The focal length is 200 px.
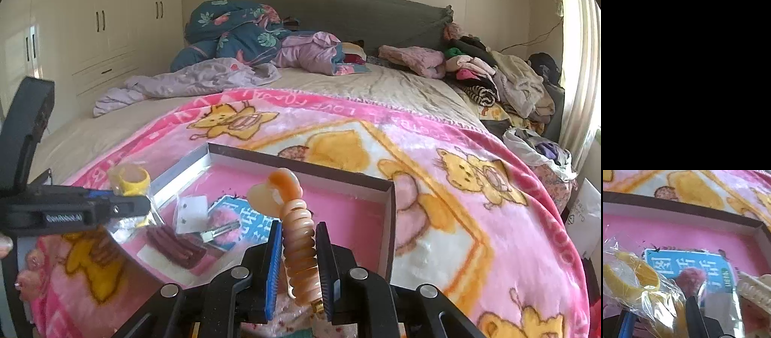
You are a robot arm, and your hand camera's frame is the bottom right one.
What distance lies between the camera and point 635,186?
33.8 cm

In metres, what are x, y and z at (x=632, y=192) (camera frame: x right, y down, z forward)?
(-0.093, -0.108, 0.323)

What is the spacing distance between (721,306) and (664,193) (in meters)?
0.24

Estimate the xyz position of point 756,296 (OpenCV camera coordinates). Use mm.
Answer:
(87, 52, 231)

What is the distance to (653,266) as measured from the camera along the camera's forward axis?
9.16 inches

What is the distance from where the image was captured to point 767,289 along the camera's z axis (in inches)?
8.86

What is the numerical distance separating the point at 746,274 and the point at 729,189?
314mm

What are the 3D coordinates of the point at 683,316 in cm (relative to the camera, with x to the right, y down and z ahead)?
(-0.1, 3.7, 11.6)

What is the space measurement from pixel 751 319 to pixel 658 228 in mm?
179

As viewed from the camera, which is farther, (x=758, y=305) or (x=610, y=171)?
(x=610, y=171)

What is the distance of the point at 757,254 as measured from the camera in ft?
1.11

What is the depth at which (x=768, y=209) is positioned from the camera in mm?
508

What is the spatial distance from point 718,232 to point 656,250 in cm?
12.7

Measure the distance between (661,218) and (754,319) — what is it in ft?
0.64

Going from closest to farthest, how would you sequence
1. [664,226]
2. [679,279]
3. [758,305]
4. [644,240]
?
[679,279] → [758,305] → [644,240] → [664,226]

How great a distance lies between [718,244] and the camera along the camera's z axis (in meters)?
0.31

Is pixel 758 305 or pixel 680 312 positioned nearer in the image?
pixel 680 312

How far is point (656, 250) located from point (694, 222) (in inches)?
3.68

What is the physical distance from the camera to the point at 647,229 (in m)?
0.27

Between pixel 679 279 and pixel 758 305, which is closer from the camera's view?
pixel 679 279

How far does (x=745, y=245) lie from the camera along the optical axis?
0.34 metres

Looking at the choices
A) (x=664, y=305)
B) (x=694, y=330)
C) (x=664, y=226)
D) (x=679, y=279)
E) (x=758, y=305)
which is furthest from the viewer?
(x=664, y=226)

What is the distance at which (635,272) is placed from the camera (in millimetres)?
110
